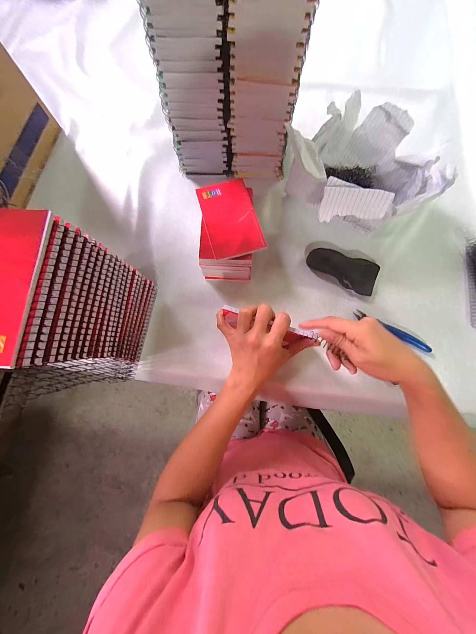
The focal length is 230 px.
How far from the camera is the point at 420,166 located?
0.36 meters

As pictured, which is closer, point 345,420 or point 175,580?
point 175,580

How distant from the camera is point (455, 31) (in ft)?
1.67

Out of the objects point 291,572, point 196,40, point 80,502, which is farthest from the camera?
point 80,502

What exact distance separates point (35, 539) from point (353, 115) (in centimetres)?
172.3

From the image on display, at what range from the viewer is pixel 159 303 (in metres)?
0.40

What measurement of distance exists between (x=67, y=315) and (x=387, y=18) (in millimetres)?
963

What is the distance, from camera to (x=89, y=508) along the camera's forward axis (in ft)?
3.31

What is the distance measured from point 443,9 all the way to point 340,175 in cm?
52.0

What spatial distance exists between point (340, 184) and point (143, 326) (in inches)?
14.50

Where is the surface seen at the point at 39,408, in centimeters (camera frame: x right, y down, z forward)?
(-87.8, 40.6, 102.7)

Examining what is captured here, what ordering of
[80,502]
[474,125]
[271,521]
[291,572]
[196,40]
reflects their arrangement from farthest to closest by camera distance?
[80,502]
[474,125]
[196,40]
[271,521]
[291,572]

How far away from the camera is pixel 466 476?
0.25 m

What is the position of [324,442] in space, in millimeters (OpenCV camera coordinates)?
(176, 255, 473)

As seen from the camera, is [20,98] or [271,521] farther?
[20,98]

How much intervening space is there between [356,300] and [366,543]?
1.022ft

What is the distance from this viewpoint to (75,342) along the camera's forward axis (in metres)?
0.23

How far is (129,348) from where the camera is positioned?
345 mm

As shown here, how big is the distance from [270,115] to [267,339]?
32.8cm

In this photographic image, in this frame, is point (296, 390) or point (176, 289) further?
point (176, 289)

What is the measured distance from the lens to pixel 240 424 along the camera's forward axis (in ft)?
1.53

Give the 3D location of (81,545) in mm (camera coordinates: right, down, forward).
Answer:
(-649, 951, 967)

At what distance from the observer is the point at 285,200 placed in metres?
0.44
